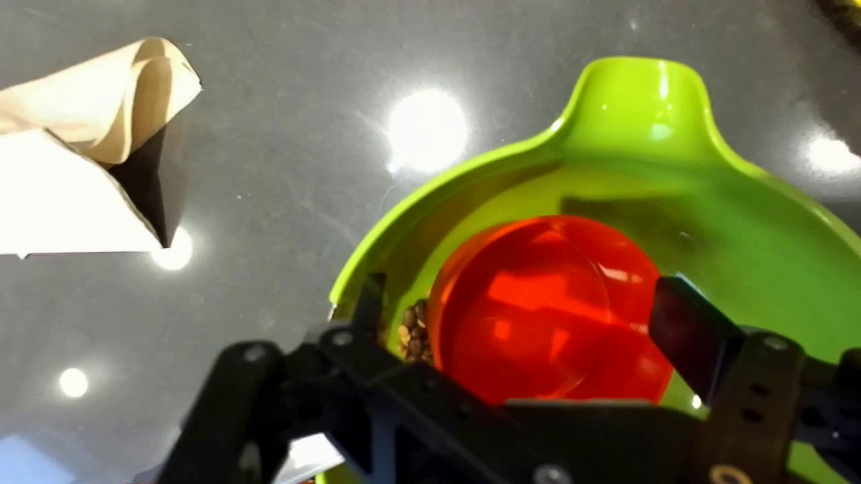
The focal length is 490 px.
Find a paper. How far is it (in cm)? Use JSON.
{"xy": [82, 115], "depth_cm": 25.1}
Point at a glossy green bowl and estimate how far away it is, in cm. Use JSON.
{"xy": [632, 165], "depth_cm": 16.6}
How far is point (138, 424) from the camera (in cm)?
29.4
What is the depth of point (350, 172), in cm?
25.1
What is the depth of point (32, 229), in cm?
27.4
